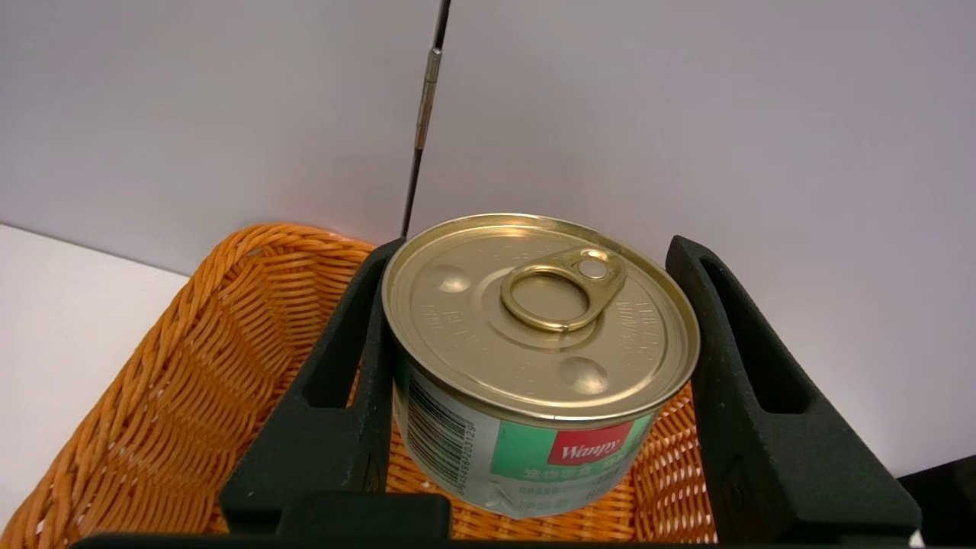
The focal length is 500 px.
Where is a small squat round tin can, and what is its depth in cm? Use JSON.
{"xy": [544, 322], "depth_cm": 9.2}
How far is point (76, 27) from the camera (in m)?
0.200
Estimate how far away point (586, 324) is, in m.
0.094
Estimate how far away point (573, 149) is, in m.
0.206
